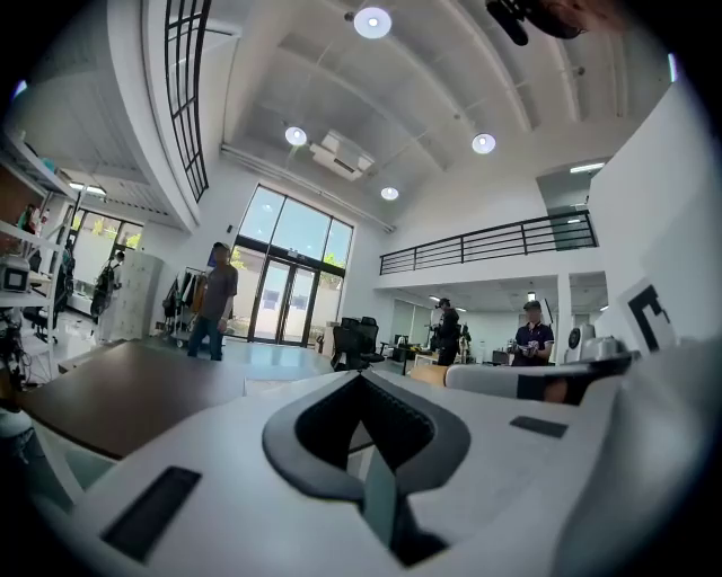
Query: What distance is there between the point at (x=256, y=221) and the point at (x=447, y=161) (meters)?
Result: 6.281
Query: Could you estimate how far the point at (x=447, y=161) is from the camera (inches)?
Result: 176.8
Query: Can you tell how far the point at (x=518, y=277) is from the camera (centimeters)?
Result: 292.6
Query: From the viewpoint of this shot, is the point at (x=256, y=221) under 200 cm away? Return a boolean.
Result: False
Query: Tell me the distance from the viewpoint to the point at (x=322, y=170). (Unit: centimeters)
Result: 501.9
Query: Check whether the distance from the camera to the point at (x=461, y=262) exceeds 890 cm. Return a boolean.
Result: False
